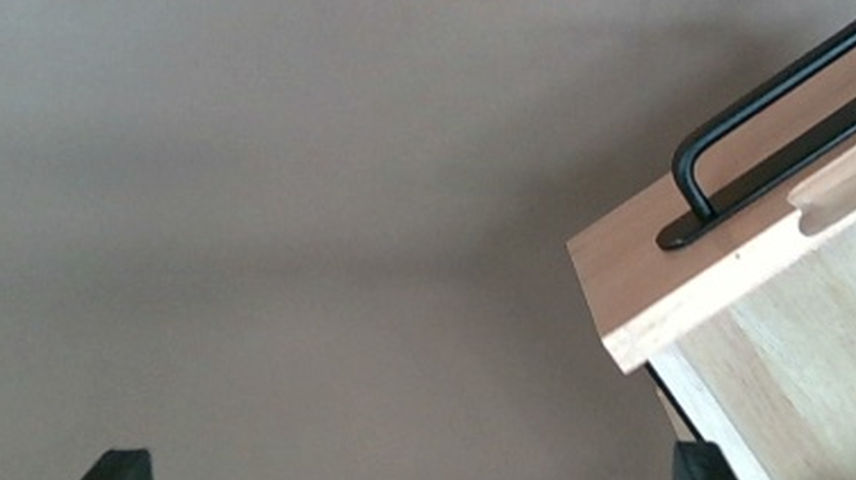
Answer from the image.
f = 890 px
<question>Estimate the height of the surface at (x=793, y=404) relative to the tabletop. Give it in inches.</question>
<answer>The surface at (x=793, y=404) is 8.3 in above the tabletop.</answer>
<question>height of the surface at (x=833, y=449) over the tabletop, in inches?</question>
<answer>The surface at (x=833, y=449) is 8.4 in above the tabletop.</answer>
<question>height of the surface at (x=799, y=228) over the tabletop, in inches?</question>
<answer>Measured up from the tabletop, the surface at (x=799, y=228) is at 11.6 in.</answer>
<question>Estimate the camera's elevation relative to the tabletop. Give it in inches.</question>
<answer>The camera is 24.6 in above the tabletop.</answer>
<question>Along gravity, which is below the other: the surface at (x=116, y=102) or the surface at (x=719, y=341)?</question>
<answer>Of the surface at (x=116, y=102) and the surface at (x=719, y=341), the surface at (x=116, y=102) is lower.</answer>
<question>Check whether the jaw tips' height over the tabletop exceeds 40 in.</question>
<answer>no</answer>
